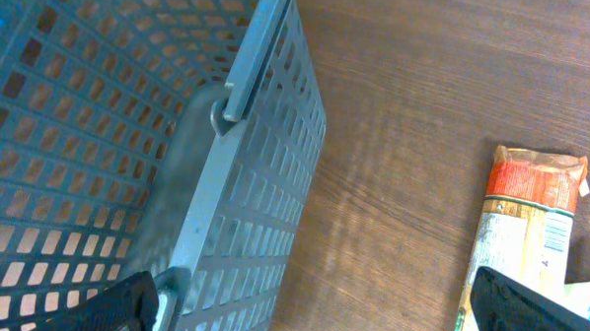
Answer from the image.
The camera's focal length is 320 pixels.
Would an arrow drawn from the gripper pointing away from the barcode aim to the right or left?
=> left
On a centred gripper, which side is a bumper pad against the barcode least needed, left or right?
=> left
